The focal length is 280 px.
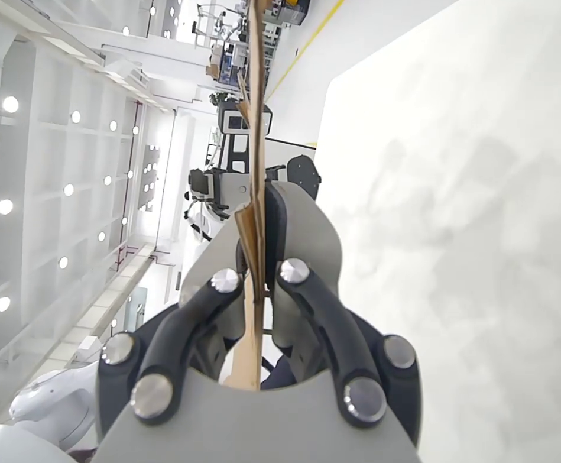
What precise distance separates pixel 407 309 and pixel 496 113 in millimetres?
226

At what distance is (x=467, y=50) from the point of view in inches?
10.62

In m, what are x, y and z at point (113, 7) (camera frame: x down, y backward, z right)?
(-4.435, -4.774, -3.334)

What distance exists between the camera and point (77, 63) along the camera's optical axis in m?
4.584

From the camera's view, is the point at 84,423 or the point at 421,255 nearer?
the point at 421,255

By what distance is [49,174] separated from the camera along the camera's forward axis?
4.594 meters

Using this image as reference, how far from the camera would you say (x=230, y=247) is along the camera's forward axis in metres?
0.100

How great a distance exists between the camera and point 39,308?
4.976m

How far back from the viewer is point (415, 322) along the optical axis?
325mm

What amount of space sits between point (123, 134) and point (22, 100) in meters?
2.434

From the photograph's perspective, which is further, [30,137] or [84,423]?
[30,137]

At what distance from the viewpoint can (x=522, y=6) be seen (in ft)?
0.686

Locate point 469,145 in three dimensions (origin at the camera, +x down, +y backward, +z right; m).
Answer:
(-0.084, -0.267, 0.186)

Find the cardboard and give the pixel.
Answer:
(255,138)

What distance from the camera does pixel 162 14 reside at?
5.688 meters

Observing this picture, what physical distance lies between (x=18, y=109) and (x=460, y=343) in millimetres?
6029

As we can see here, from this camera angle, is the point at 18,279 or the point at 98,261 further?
the point at 98,261

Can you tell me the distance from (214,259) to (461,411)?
284 millimetres
